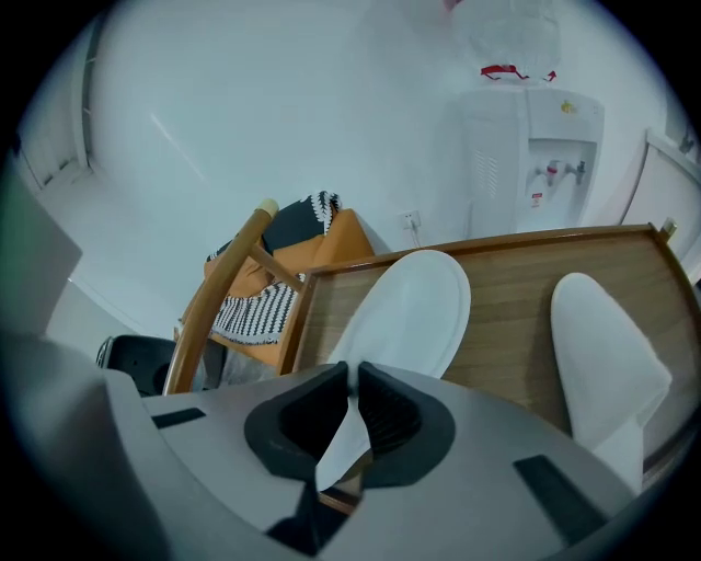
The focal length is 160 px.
estimated depth of pixel (364, 375): 93 millimeters
pixel (319, 345)/pixel (399, 203) closer to camera: pixel (319, 345)
more distant of pixel (367, 288) / pixel (482, 161): pixel (482, 161)
